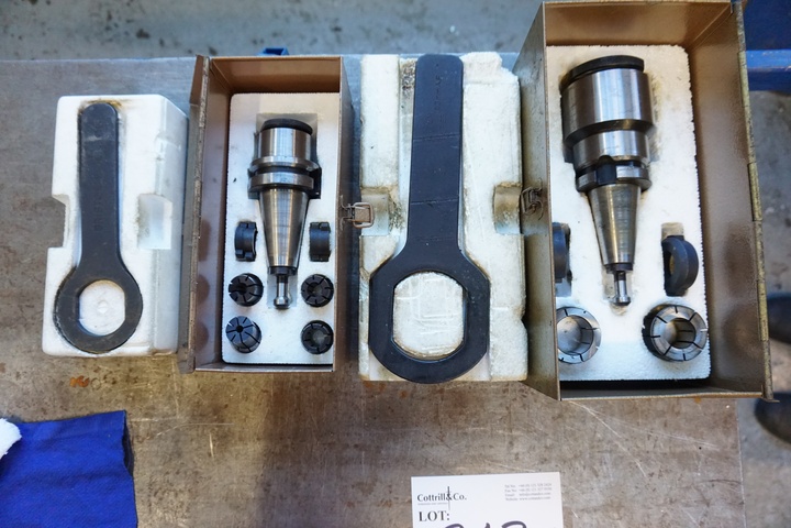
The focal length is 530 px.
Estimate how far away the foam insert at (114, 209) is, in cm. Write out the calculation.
Edge pixels: (121, 95), (109, 356)
True span ≈ 25.9 cm
Span in the image = √((121 − 109)² + (356 − 95)²) = 261 px
Depth = focal length × true span ÷ span in the image = 530 × 25.9 ÷ 261 = 52.6 cm
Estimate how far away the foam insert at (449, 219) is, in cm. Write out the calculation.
Edge pixels: (436, 54), (445, 382)
True span ≈ 32.2 cm
Span in the image = √((445 − 436)² + (382 − 54)²) = 328 px
Depth = focal length × true span ÷ span in the image = 530 × 32.2 ÷ 328 = 52.0 cm
